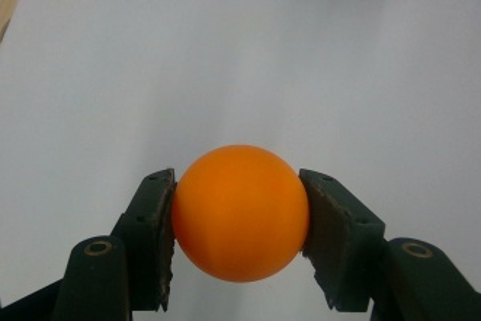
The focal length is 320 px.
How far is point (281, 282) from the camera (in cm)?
22.0
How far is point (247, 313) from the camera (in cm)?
22.1
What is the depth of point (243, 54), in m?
0.270
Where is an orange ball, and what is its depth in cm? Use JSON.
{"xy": [240, 211], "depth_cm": 6.9}
